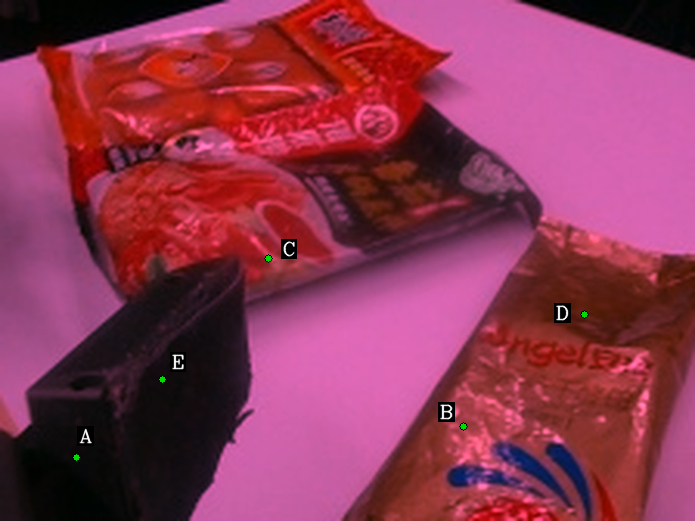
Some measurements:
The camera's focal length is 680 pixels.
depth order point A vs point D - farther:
point D
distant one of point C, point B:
point C
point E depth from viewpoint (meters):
0.073
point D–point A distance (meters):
0.228
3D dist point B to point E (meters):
0.175
